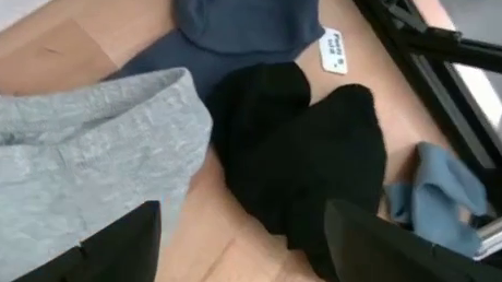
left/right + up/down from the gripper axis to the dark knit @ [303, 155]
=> 5.8 centimetres right, 3.5 centimetres down
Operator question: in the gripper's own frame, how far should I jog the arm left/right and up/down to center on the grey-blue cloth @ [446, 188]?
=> 22.0 centimetres right, 9.5 centimetres down
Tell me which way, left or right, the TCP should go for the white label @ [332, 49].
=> Right
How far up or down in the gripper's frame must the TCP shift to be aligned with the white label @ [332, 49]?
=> 2.9 centimetres up
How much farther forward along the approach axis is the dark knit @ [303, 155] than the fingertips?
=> Roughly 14.2 centimetres
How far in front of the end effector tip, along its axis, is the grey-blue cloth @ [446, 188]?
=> Roughly 21.1 centimetres
